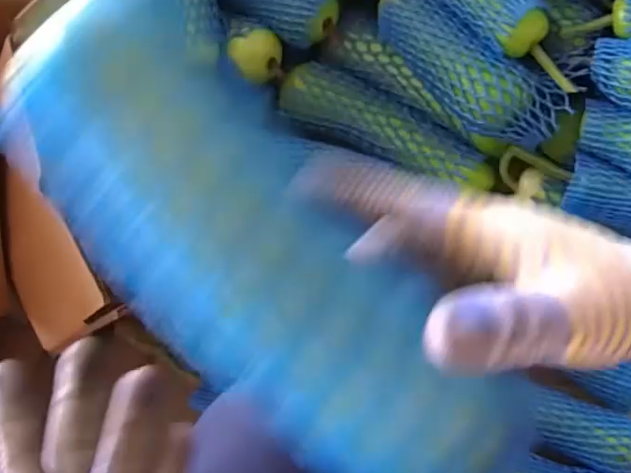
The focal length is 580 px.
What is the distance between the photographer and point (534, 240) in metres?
0.190

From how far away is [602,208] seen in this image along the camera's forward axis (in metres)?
0.507

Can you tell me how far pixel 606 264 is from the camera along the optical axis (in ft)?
0.602

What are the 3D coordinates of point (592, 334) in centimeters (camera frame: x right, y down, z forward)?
(9.1, 3.4, 17.4)

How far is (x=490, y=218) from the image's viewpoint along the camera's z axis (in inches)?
7.74

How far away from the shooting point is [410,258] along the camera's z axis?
0.205 meters

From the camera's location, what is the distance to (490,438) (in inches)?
7.16

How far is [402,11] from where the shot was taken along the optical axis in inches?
21.55

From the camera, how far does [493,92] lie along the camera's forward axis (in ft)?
1.649

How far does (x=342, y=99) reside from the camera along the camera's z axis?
0.621 meters
